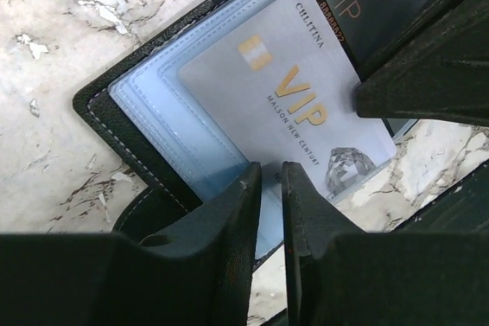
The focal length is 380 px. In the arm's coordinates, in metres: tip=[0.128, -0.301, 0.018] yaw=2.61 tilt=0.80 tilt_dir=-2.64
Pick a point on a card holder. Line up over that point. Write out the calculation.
Card holder: pixel (98, 110)
Where the gripper would land: (269, 168)
Gap right in the picture ≈ -0.058 m
Gap up in the picture ≈ 0.028 m
Picture right, in the arm's axes = (cos(yaw), sin(yaw)) = (cos(2.61), sin(2.61)) = (-0.862, 0.507)
Picture up, in the arm's axes = (-sin(yaw), cos(yaw)) = (-0.507, -0.862)
Move = gap right · picture right + gap up · picture up = -0.058 · (-0.862, 0.507) + 0.028 · (-0.507, -0.862) = (0.036, -0.054) m
Goal = tip + move = (0.128, -0.301) + (0.036, -0.054) = (0.164, -0.355) m
Length of the move = √(0.036² + (-0.054)²) = 0.065 m
Already lined up (within 0.02 m)? 0.065 ≥ 0.02, so no
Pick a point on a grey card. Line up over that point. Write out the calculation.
Grey card: pixel (271, 79)
Where the gripper would land: (269, 168)
Gap right in the picture ≈ 0.000 m
Gap up in the picture ≈ 0.036 m
Picture right, in the arm's axes = (cos(yaw), sin(yaw)) = (cos(2.61), sin(2.61)) = (-0.862, 0.507)
Picture up, in the arm's axes = (-sin(yaw), cos(yaw)) = (-0.507, -0.862)
Move = gap right · picture right + gap up · picture up = 0.000 · (-0.862, 0.507) + 0.036 · (-0.507, -0.862) = (-0.018, -0.031) m
Goal = tip + move = (0.128, -0.301) + (-0.018, -0.031) = (0.110, -0.332) m
Length of the move = √((-0.018)² + (-0.031)²) = 0.036 m
Already lined up (within 0.02 m)? 0.036 ≥ 0.02, so no
